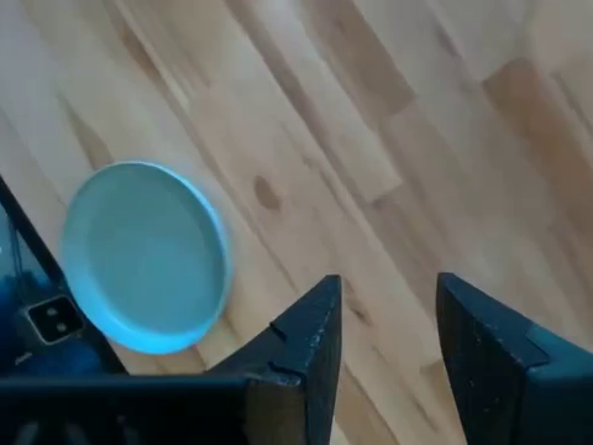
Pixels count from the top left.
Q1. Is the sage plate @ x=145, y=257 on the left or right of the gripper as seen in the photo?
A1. left

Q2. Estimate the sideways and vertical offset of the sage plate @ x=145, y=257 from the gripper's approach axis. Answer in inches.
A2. left 8.7, then down 4.7

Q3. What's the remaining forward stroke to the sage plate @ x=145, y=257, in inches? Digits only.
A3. 10.5

